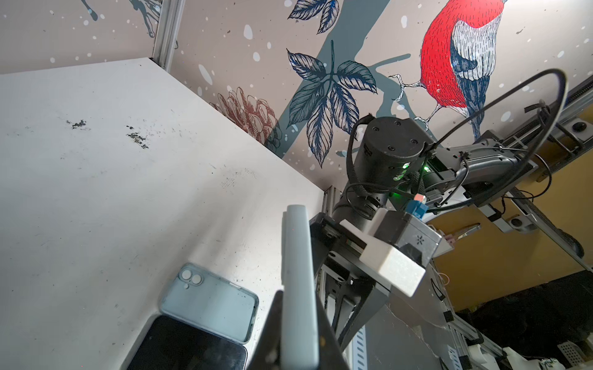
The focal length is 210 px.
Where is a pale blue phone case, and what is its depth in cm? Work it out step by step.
Location: (213, 305)
Edges: (170, 285), (254, 321)
Size in the image = sqrt((254 - 170)**2 + (321 - 285)**2) = 91 px
Actual size ~ 14.9 cm
Distance from the camera = focal length * actual size / size in the image = 210 * 14.9 / 91 = 34.4 cm
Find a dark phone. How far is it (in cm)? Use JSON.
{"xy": [176, 347], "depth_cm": 28.1}
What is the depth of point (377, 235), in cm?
15.6
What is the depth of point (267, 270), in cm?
43.9
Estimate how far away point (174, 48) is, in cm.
68.2
